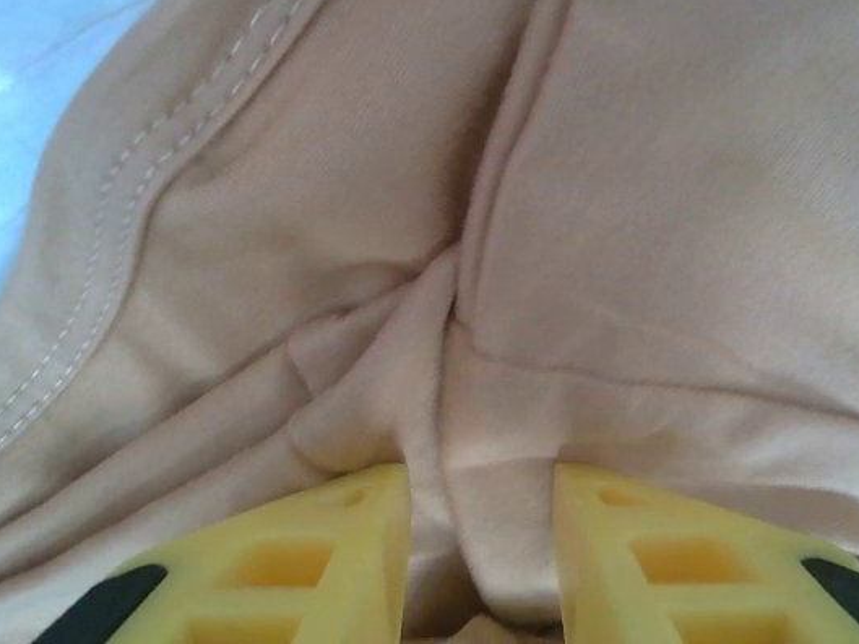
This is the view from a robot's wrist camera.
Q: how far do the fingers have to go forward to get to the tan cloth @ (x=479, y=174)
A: 0.2 inches.
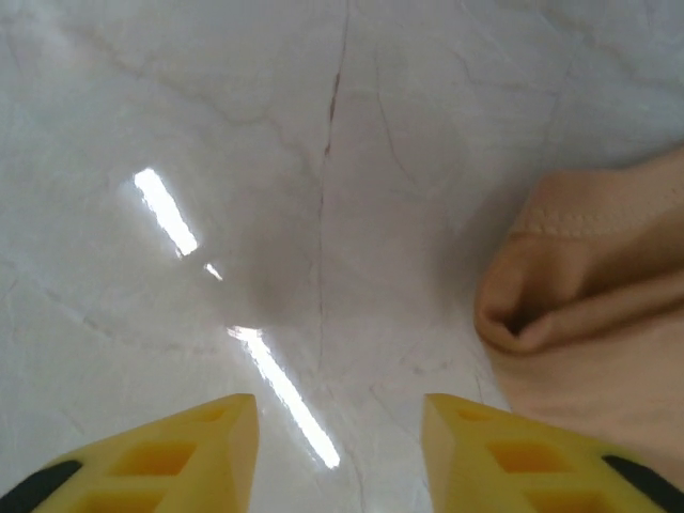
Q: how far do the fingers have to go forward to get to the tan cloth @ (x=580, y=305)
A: 0.5 inches.
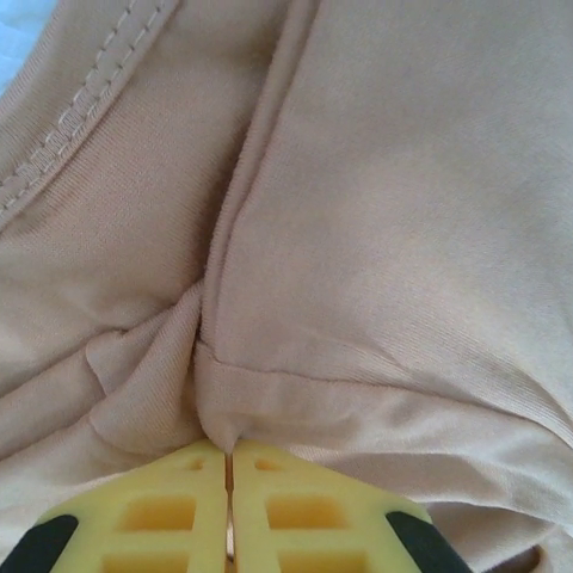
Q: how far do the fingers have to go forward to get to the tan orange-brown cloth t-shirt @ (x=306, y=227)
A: 0.3 inches.
